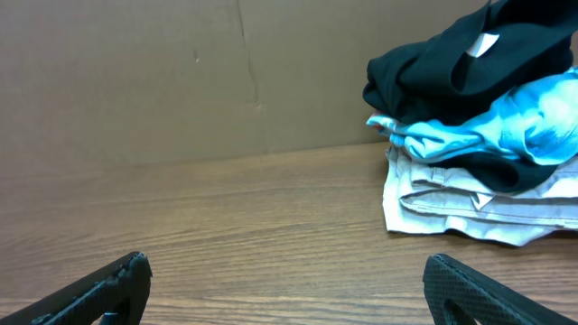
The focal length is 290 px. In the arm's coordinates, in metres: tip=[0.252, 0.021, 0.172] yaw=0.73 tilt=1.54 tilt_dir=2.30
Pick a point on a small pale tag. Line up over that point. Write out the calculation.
Small pale tag: pixel (486, 40)
Where the gripper would land: below the picture
Error right in the picture ≈ 0.213 m
Error up in the picture ≈ 0.259 m
Picture right, in the arm's axes = (cos(yaw), sin(yaw)) = (cos(0.73), sin(0.73)) = (0.745, 0.667)
Picture up, in the arm's axes = (-sin(yaw), cos(yaw)) = (-0.667, 0.745)
Move = error right · picture right + error up · picture up = 0.213 · (0.745, 0.667) + 0.259 · (-0.667, 0.745) = (-0.014, 0.335) m
Goal = tip + move = (0.252, 0.021) + (-0.014, 0.335) = (0.238, 0.356) m
Length of the move = √((-0.014)² + 0.335²) = 0.335 m
Lined up before moving (within 0.02 m)? 0.335 ≥ 0.02, so no
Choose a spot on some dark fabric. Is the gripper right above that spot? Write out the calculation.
Dark fabric: pixel (432, 84)
Where the gripper would land: below the picture
Error right in the picture ≈ 0.153 m
Error up in the picture ≈ 0.243 m
Picture right, in the arm's axes = (cos(yaw), sin(yaw)) = (cos(0.73), sin(0.73)) = (0.745, 0.667)
Picture up, in the arm's axes = (-sin(yaw), cos(yaw)) = (-0.667, 0.745)
Move = error right · picture right + error up · picture up = 0.153 · (0.745, 0.667) + 0.243 · (-0.667, 0.745) = (-0.048, 0.283) m
Goal = tip + move = (0.252, 0.021) + (-0.048, 0.283) = (0.204, 0.304) m
Length of the move = √((-0.048)² + 0.283²) = 0.287 m
Lined up (within 0.02 m)? 0.287 ≥ 0.02, so no
